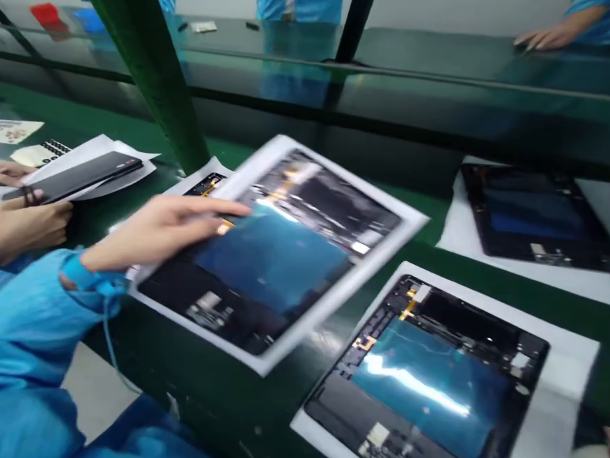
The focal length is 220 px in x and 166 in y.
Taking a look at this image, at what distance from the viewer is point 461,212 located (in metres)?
0.438

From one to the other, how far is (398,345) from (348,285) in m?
0.125

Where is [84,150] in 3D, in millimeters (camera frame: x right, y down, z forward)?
(-452, -218, 363)

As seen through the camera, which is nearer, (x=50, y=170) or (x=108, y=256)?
(x=108, y=256)

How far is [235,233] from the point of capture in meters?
0.212

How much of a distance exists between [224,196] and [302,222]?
85 mm

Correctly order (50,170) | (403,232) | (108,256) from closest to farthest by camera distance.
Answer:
1. (108,256)
2. (403,232)
3. (50,170)

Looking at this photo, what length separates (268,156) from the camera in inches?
8.51

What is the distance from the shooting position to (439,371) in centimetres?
28.7

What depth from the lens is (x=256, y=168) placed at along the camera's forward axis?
0.212 meters

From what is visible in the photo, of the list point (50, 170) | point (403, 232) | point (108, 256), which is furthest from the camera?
point (50, 170)

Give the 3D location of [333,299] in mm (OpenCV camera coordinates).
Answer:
(27, 95, 247)

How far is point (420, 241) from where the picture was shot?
1.296 feet

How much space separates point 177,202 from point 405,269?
1.027ft

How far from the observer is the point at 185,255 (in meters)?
0.200

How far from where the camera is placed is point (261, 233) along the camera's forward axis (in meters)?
0.221

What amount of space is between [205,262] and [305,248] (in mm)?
102

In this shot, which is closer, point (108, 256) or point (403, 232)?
point (108, 256)

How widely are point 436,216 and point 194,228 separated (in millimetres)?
400

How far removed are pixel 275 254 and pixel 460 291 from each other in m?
0.257

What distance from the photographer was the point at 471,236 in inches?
16.27

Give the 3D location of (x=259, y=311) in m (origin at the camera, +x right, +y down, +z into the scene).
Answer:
(-0.045, 0.110, 0.221)
